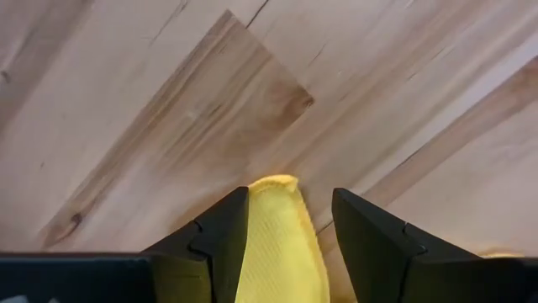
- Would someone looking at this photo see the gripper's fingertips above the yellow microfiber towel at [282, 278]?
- Yes.
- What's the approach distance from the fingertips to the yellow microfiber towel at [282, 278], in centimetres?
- ~0.8 centimetres.
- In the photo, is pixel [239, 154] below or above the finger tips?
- Above.
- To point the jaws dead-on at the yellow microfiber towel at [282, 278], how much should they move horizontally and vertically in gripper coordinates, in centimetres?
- 0.4 centimetres to the left, then 4.7 centimetres down.
